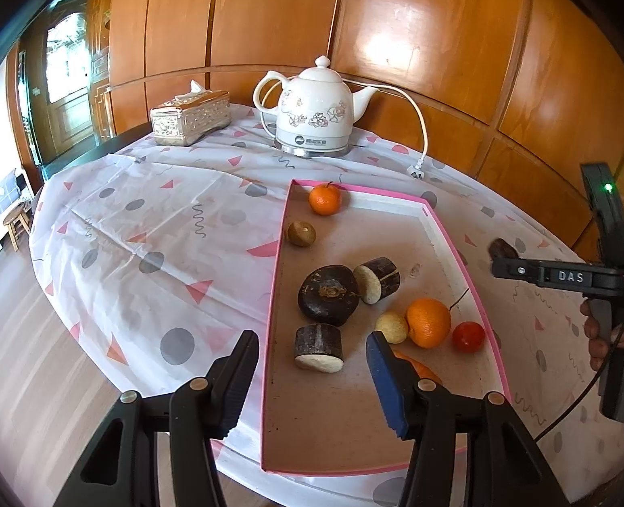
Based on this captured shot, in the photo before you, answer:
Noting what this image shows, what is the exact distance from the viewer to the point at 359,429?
13.4 centimetres

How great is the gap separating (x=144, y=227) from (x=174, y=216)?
43 mm

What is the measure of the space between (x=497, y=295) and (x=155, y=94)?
1139 mm

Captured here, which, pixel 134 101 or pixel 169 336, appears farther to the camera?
pixel 134 101

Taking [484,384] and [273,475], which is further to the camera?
[484,384]

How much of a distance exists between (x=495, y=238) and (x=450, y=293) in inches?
8.85

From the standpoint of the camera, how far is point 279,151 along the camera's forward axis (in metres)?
0.44

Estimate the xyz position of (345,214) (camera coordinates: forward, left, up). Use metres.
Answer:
(0.306, -0.042, 0.049)

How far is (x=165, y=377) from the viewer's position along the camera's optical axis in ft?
0.49

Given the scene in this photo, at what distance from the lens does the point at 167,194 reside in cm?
31.1

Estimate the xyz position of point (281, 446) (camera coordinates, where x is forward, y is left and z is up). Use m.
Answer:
(0.121, 0.019, -0.121)

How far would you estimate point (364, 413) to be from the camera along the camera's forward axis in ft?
0.47

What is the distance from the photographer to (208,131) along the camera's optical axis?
489mm

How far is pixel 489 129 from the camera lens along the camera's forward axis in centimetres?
38.2

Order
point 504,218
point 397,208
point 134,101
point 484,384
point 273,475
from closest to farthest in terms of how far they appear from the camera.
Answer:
point 273,475 → point 484,384 → point 397,208 → point 504,218 → point 134,101

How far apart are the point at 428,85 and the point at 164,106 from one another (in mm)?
556

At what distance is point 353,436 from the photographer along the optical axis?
130 mm

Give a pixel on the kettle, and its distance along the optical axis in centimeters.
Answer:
[314,107], 37.3 centimeters
